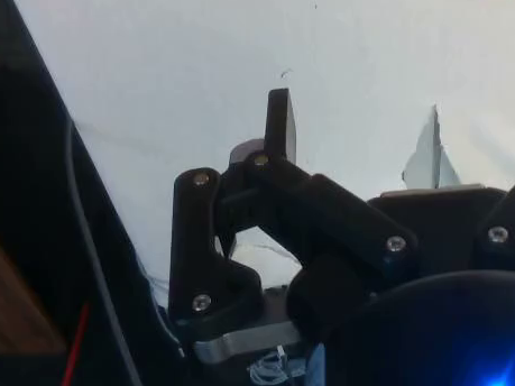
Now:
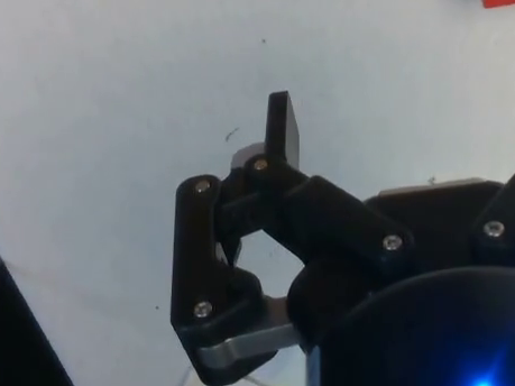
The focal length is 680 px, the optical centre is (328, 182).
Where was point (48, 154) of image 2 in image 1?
[140, 88]
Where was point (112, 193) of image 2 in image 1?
[188, 117]
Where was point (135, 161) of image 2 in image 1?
[208, 93]
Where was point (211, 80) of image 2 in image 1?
[272, 34]
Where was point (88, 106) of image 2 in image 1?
[175, 53]
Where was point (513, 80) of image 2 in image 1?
[498, 35]
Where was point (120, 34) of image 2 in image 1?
[206, 1]
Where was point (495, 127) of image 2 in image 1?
[483, 68]
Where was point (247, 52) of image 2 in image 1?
[302, 14]
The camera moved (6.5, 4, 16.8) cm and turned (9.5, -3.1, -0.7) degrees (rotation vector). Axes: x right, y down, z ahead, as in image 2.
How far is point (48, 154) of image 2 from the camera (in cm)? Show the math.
Same point in image 1: (140, 88)
Lens distortion: small
Corrected for the turn = (140, 88) rotated by (-9.5, 3.1, 0.7) degrees = (181, 200)
Shift in x = 181 - 48 = 133 px
Pixels from centre = 181 - 328 = -147 px
Depth = (focal length * move right - pixels from centre * move ahead) / shift = (680 * 6.5 - (-147) * 16.8) / 133 = (4420 - (-2469.6)) / 133 = 6889.6 / 133 = 51.8 cm
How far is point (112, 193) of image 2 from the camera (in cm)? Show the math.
Same point in image 1: (188, 117)
Lens distortion: small
Corrected for the turn = (188, 117) rotated by (-9.5, 3.1, 0.7) degrees = (226, 229)
Shift in x = 226 - 112 = 114 px
Pixels from centre = 226 - 328 = -102 px
Depth = (focal length * move right - pixels from centre * move ahead) / shift = (680 * 6.5 - (-102) * 16.8) / 114 = (4420 - (-1713.6)) / 114 = 6133.6 / 114 = 53.8 cm
